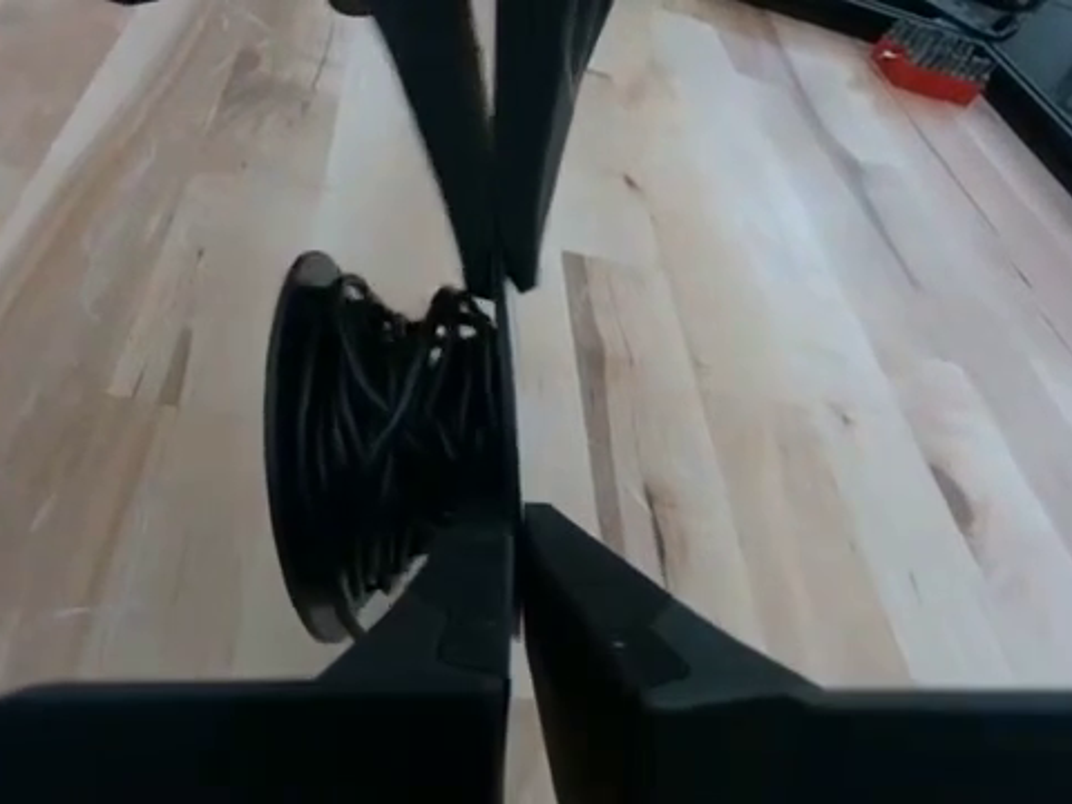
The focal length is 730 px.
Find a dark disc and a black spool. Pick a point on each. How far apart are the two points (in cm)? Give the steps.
Dark disc: at (302, 304), depth ~ 11.6 cm
Black spool: at (391, 461), depth ~ 11.6 cm
Offset across the image ~ 2.9 cm
Depth offset = 11.6 - 11.6 = 0.0 cm
Distance = sqrt(offset across the image**2 + depth offset**2) = sqrt(2.9**2 + 0.0**2) = 2.9 cm
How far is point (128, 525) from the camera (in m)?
0.165
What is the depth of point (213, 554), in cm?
16.6
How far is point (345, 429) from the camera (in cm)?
11.5
